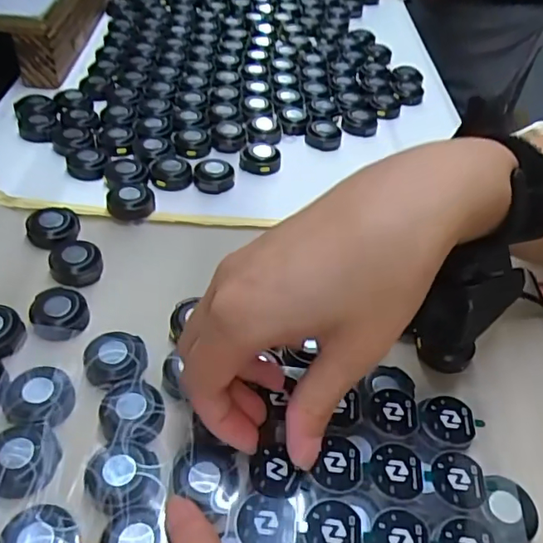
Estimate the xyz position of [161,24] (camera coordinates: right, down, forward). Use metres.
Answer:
(-0.116, -0.261, 0.560)

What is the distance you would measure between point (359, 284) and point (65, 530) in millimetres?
150

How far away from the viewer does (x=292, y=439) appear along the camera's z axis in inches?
8.80

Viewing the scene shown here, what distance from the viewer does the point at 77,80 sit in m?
0.47

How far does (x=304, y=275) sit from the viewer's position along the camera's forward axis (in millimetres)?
185

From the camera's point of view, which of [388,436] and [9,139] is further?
[9,139]

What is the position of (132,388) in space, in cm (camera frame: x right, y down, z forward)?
(-6.7, 5.6, 25.6)

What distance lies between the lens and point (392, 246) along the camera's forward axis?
18.3 centimetres

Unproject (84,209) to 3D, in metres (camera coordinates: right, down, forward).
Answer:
(-0.123, -0.040, 0.347)

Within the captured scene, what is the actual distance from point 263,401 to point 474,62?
833 millimetres

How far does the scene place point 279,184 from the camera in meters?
0.40

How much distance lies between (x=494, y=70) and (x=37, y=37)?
751mm

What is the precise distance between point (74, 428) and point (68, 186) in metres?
0.19

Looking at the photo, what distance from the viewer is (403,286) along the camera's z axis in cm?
18.7

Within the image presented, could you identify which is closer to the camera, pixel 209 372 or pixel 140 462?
pixel 209 372

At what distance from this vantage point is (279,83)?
486 mm

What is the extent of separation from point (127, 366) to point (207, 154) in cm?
20.3

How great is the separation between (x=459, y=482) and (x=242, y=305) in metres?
0.13

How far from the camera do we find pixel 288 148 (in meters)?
0.42

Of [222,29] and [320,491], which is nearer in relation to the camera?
[320,491]

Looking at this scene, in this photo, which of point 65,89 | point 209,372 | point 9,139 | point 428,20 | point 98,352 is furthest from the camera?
point 428,20

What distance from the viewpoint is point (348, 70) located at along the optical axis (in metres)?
0.51

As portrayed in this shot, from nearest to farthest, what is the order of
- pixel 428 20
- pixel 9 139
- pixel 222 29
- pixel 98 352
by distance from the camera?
pixel 98 352 < pixel 9 139 < pixel 222 29 < pixel 428 20
